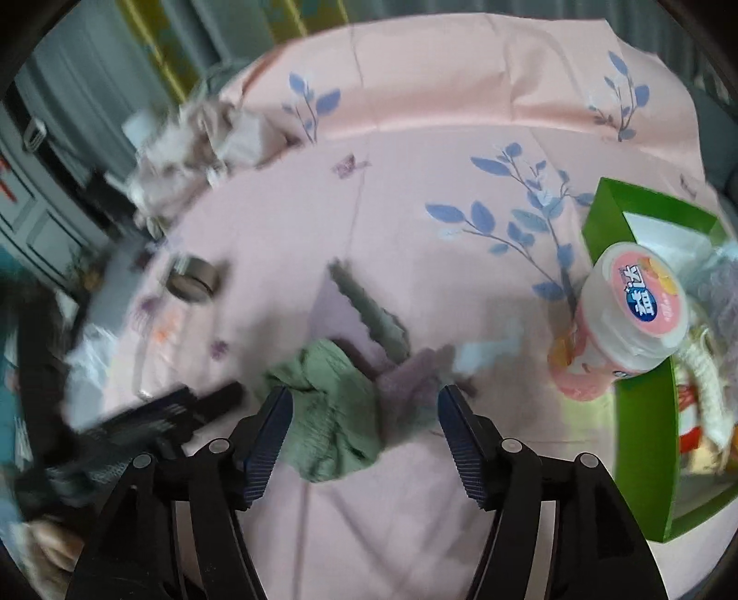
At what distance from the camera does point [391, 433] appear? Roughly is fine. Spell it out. Eighteen centimetres
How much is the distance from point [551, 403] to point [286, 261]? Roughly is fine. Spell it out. Twenty-nine centimetres
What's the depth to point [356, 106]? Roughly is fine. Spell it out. Forty-one centimetres
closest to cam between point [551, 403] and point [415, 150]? Point [551, 403]
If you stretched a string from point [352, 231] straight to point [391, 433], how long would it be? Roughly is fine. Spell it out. Twenty-one centimetres
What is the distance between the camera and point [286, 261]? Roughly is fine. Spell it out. Thirty-one centimetres
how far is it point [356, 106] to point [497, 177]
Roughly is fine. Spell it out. Thirty centimetres
